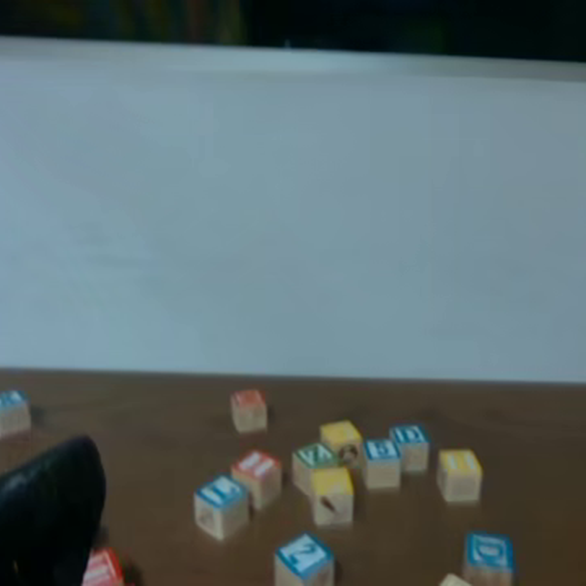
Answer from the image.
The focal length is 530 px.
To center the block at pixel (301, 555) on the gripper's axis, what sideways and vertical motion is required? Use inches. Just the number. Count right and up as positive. (-1.7, -9.4)
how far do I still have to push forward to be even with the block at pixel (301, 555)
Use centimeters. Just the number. 17.6
